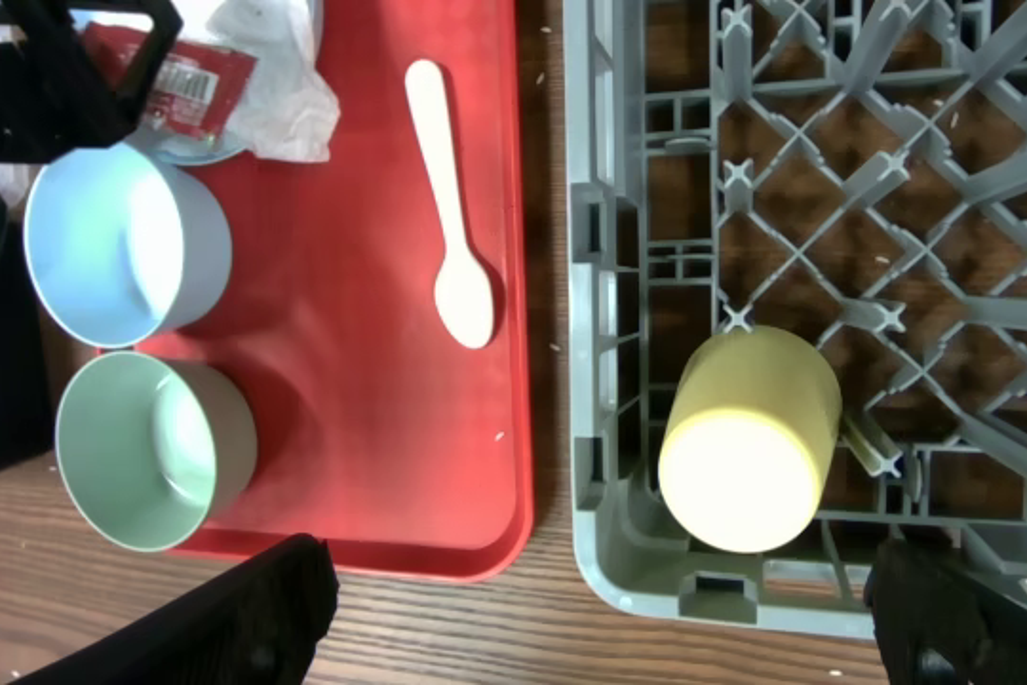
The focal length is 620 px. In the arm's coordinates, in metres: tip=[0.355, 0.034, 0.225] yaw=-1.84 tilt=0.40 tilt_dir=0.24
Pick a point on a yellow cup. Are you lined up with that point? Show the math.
Yellow cup: pixel (752, 429)
Where the gripper would land: (671, 414)
Gap right in the picture ≈ 0.027 m
Gap up in the picture ≈ -0.001 m
Picture right, in the arm's axes = (cos(yaw), sin(yaw)) = (cos(-1.84), sin(-1.84)) = (-0.266, -0.964)
Picture up, in the arm's axes = (-sin(yaw), cos(yaw)) = (0.964, -0.266)
Move = gap right × picture right + gap up × picture up = 0.027 × (-0.266, -0.964) + (-0.001) × (0.964, -0.266) = (-0.008, -0.026) m
Target = tip + move = (0.355, 0.034) + (-0.008, -0.026) = (0.347, 0.008) m
Distance to move = √((-0.008)² + (-0.026)²) = 0.027 m
Lined up (within 0.02 m)? 0.027 ≥ 0.02, so no
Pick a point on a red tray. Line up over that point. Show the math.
Red tray: pixel (388, 410)
Where the gripper would land: (671, 414)
Gap right in the picture ≈ -0.177 m
Gap up in the picture ≈ -0.028 m
Picture right, in the arm's axes = (cos(yaw), sin(yaw)) = (cos(-1.84), sin(-1.84)) = (-0.266, -0.964)
Picture up, in the arm's axes = (-sin(yaw), cos(yaw)) = (0.964, -0.266)
Move = gap right × picture right + gap up × picture up = -0.177 × (-0.266, -0.964) + (-0.028) × (0.964, -0.266) = (0.020, 0.178) m
Target = tip + move = (0.355, 0.034) + (0.020, 0.178) = (0.375, 0.212) m
Distance to move = √(0.020² + 0.178²) = 0.179 m
Already lined up (within 0.02 m)? 0.179 ≥ 0.02, so no
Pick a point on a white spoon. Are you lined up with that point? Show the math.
White spoon: pixel (461, 284)
Where the gripper would land: (671, 414)
Gap right in the picture ≈ -0.125 m
Gap up in the picture ≈ 0.046 m
Picture right, in the arm's axes = (cos(yaw), sin(yaw)) = (cos(-1.84), sin(-1.84)) = (-0.266, -0.964)
Picture up, in the arm's axes = (-sin(yaw), cos(yaw)) = (0.964, -0.266)
Move = gap right × picture right + gap up × picture up = -0.125 × (-0.266, -0.964) + 0.046 × (0.964, -0.266) = (0.078, 0.108) m
Target = tip + move = (0.355, 0.034) + (0.078, 0.108) = (0.433, 0.142) m
Distance to move = √(0.078² + 0.108²) = 0.133 m
Lined up (within 0.02 m)? 0.133 ≥ 0.02, so no
